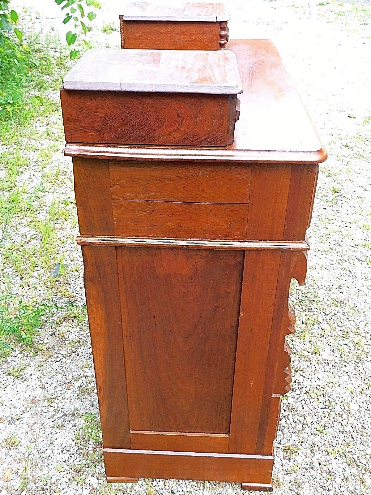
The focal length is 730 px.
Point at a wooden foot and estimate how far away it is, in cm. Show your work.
Location: (257, 486)
Edges: (241, 486), (272, 487)
Size in the image = sqrt((272 - 241)**2 + (487 - 486)**2) = 31 px
Actual size ~ 7.9 cm
Distance = focal length * actual size / size in the image = 730 * 7.9 / 31 = 186.0 cm
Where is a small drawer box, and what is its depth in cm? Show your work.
Location: (151, 97)
Edges: (61, 99), (242, 91)
Size in the image = sqrt((242 - 61)**2 + (99 - 91)**2) = 181 px
Actual size ~ 33.4 cm
Distance = focal length * actual size / size in the image = 730 * 33.4 / 181 = 134.7 cm
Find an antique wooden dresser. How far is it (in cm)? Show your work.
Location: (197, 286)
Edges: (169, 476), (238, 43)
Size in the image = sqrt((238 - 169)**2 + (476 - 43)**2) = 438 px
Actual size ~ 92.7 cm
Distance = focal length * actual size / size in the image = 730 * 92.7 / 438 = 154.5 cm
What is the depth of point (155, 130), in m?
1.343
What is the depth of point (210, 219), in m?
1.431
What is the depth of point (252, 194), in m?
1.399
